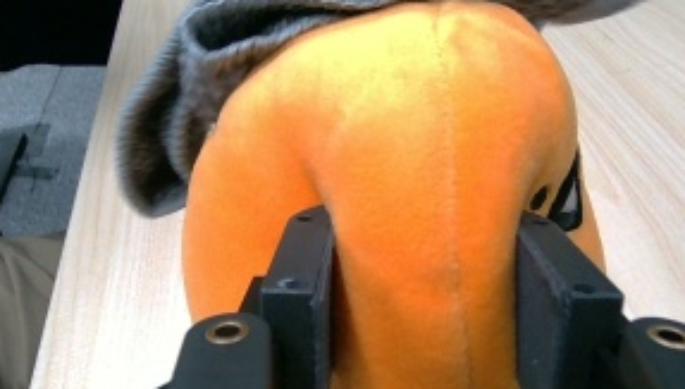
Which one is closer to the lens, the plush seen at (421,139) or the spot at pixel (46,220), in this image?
The plush seen at (421,139).
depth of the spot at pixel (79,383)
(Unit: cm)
18.9 cm.
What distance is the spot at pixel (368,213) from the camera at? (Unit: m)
0.086 m.
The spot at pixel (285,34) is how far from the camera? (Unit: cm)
10.8 cm.
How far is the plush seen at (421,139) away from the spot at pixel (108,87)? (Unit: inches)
11.8 in.
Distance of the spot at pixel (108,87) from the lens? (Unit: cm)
33.3 cm.
